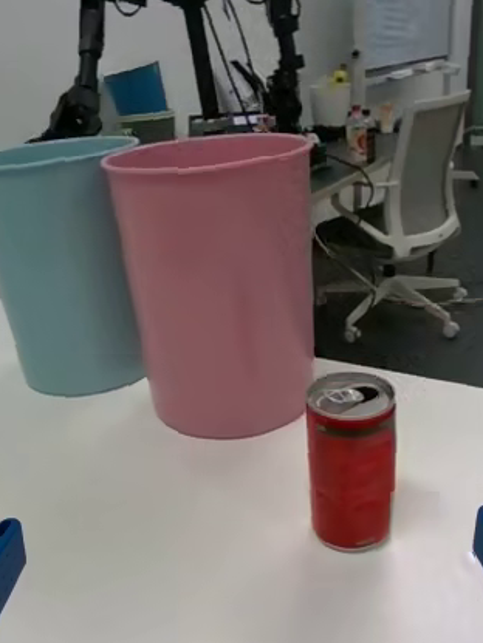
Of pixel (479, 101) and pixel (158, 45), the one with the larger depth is pixel (479, 101).
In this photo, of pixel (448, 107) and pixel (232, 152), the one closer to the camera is pixel (232, 152).
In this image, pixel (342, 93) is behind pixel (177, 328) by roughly two hundred thirty-seven centimetres.
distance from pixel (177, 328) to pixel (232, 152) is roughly eighteen centimetres
